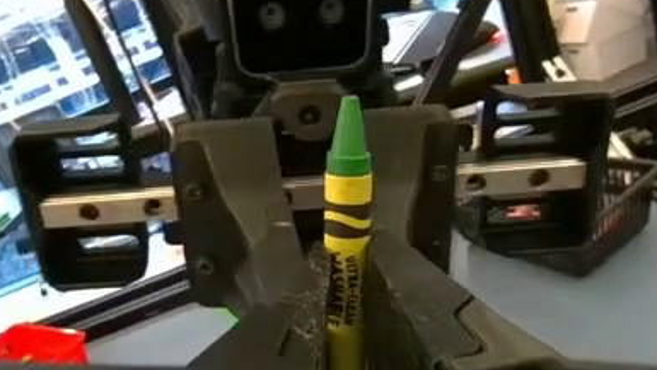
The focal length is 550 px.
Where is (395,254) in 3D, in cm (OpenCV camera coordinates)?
(1.1, 1.2, 9.4)

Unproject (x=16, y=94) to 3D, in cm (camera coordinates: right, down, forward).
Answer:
(-177.5, -51.1, 294.2)

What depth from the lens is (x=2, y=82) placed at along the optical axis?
2909 mm

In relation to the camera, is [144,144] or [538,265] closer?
[538,265]

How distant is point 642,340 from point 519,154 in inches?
10.01

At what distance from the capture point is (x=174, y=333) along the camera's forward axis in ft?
1.89

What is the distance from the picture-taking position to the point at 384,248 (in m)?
0.10

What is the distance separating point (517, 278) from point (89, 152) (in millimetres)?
395

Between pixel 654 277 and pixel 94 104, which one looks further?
pixel 94 104

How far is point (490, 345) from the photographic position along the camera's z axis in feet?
0.21

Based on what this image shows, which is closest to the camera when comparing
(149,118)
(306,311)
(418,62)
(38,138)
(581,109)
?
(306,311)

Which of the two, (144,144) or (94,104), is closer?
(144,144)

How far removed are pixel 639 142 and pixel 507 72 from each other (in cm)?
23.2

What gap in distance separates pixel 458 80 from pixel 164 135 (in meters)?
0.52

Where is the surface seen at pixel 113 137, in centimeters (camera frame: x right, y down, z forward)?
(-6.8, -1.5, 16.8)

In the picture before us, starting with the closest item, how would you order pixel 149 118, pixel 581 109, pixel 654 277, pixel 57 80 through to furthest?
pixel 581 109 → pixel 654 277 → pixel 149 118 → pixel 57 80

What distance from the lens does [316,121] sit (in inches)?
7.02

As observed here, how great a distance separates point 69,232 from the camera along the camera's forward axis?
16.9 cm

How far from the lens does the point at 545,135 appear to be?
19.1 centimetres

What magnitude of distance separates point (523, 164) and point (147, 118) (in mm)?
976

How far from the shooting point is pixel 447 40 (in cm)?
59.2

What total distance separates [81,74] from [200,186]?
10.647ft

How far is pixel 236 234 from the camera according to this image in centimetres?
15.1
